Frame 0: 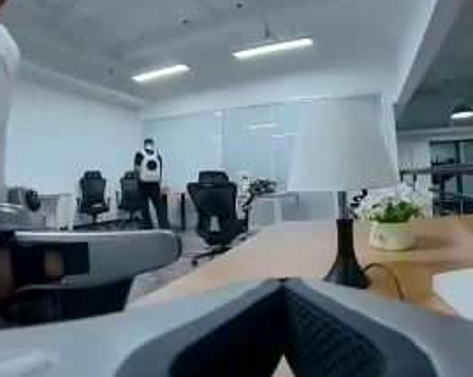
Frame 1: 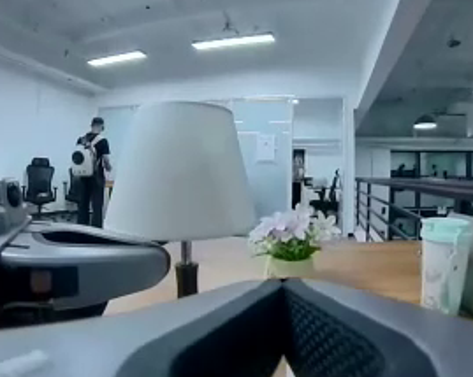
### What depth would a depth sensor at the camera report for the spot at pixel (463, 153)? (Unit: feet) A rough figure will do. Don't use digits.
fifteen feet

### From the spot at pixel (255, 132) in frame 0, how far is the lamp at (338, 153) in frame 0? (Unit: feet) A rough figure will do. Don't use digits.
fourteen feet

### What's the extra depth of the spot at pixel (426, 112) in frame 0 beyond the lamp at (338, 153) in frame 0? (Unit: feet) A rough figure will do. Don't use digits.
fourteen feet

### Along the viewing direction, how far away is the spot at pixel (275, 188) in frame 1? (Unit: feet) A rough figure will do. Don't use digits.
fourteen feet

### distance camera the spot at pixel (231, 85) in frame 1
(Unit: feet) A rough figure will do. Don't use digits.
fifteen feet

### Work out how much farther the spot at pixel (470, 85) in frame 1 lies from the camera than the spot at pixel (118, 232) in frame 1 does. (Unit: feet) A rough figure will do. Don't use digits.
twelve feet

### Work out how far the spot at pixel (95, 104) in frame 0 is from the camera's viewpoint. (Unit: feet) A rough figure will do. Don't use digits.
seventeen feet

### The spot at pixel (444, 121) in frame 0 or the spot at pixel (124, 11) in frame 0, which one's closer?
the spot at pixel (124, 11) in frame 0

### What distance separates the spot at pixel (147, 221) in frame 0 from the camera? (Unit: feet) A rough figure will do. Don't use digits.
fourteen feet

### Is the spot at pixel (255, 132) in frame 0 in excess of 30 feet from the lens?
no

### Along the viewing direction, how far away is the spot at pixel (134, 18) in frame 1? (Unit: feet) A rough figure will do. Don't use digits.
thirteen feet

